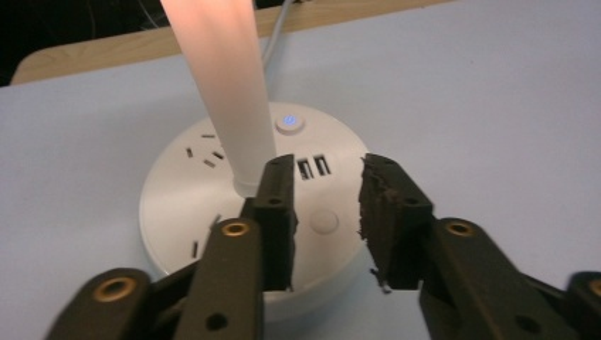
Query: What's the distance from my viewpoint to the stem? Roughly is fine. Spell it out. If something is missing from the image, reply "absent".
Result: ten centimetres
